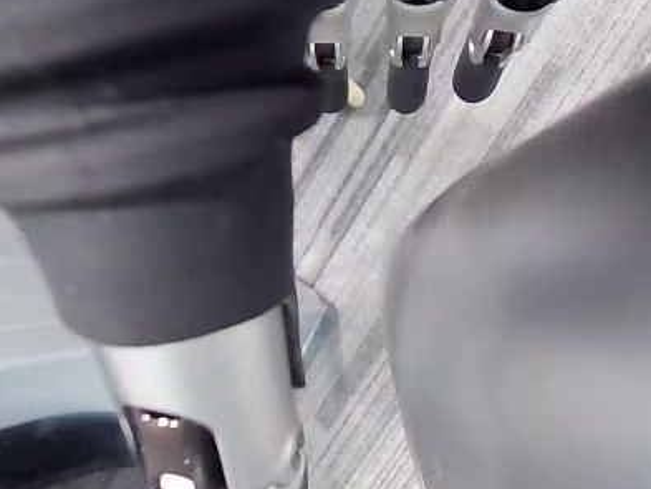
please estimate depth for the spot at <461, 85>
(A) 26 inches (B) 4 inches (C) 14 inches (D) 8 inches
(D)
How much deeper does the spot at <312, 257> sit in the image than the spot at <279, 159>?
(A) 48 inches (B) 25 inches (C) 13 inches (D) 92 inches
(B)
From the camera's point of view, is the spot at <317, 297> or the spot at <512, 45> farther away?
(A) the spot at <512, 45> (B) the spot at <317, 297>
(B)
